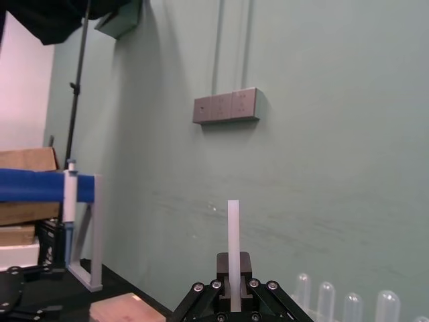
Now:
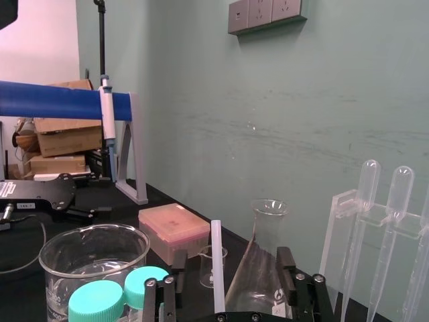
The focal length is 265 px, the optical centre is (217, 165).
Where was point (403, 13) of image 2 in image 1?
[332, 125]
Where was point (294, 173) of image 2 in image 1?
[252, 255]
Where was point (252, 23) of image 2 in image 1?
[214, 117]
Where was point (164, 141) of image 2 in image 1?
[125, 215]
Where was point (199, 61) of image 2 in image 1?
[165, 142]
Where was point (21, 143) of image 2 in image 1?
out of view
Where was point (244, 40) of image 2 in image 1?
[207, 129]
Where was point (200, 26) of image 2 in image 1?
[168, 113]
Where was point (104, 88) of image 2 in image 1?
[69, 171]
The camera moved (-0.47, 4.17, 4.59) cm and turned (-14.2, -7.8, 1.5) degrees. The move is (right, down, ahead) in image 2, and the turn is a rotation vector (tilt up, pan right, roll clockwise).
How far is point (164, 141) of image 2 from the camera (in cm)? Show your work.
Match in image 1: (125, 215)
Lens distortion: small
With the camera's turn undone = (125, 215) rotated by (14.2, 7.8, -1.5) degrees = (166, 150)
Shift in y = 150 - 141 = 9 px, too small to triangulate
Depth by eye ~ 128.8 cm
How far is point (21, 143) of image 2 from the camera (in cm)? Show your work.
Match in image 1: out of view, so can't triangulate
Depth by eye ~ 196.2 cm
